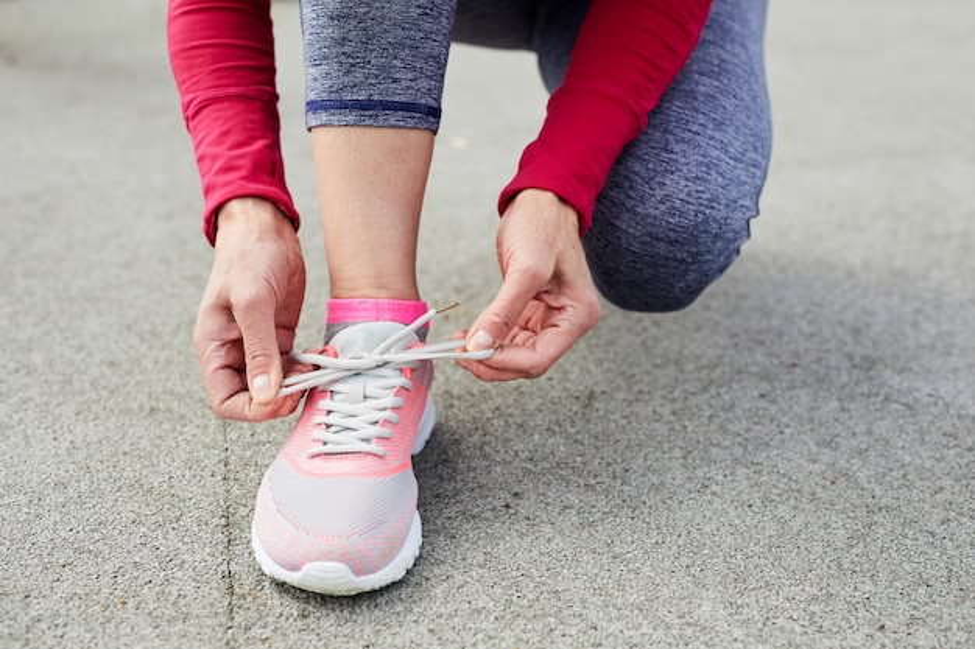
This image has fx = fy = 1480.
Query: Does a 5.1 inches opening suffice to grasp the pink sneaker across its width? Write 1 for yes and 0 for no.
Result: 1
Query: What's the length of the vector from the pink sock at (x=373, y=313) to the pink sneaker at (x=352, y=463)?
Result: 3.8 inches
